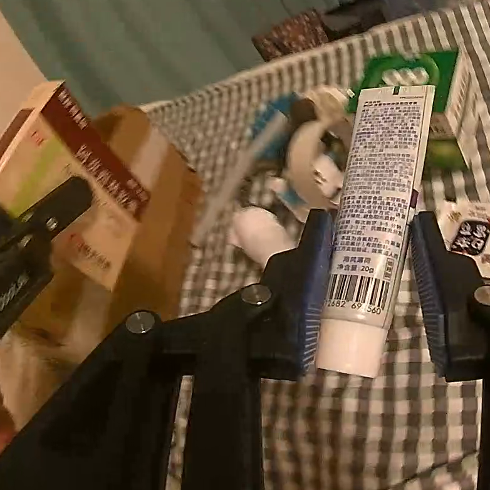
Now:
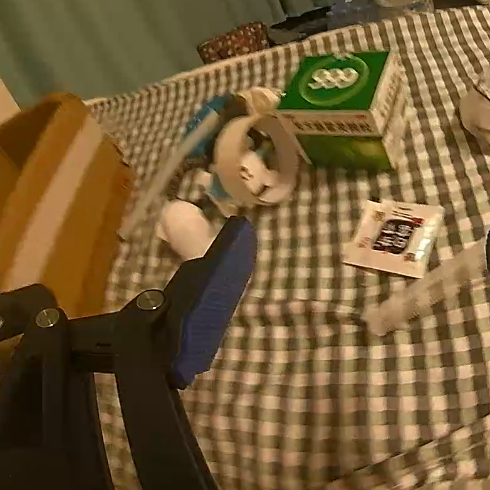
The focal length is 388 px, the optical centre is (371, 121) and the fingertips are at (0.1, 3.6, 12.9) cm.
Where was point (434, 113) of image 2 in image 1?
out of view
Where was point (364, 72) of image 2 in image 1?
[434, 73]
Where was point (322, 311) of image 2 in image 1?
[401, 314]
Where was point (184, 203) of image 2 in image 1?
[257, 209]
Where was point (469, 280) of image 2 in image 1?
out of view
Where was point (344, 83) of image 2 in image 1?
[415, 84]
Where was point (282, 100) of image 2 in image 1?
[351, 101]
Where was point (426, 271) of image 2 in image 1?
out of view
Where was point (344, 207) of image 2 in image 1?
[420, 207]
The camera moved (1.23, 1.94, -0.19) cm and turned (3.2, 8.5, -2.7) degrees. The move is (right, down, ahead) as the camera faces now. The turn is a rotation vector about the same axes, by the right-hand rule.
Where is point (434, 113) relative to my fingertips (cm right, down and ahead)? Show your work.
In image 1: out of view, so can't triangulate
Estimated depth ~ 36.6 cm
Right of the camera = (x - centre x) * depth / focal length = (434 - 371) * 36.6 / 388 = 5.9 cm
Down from the camera = (y - centre y) * depth / focal length = (113 - 121) * 36.6 / 388 = -0.8 cm
Offset = (right, down, depth) - fingertips = (5.9, -0.8, 36.6) - (0.1, 3.6, 12.9) = (5.8, -4.4, 23.7) cm
If I closed now, would that point be between the fingertips? no
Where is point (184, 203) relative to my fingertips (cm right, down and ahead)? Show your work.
In image 1: (257, 209)
Lens distortion: too large to triangulate
Estimated depth ~ 31.8 cm
Right of the camera ~ -17.0 cm
Down from the camera ~ 7.5 cm
Offset = (right, down, depth) - fingertips = (-17.0, 7.5, 31.8) - (0.1, 3.6, 12.9) = (-17.1, 3.9, 18.9) cm
If I closed now, would that point be between the fingertips? no
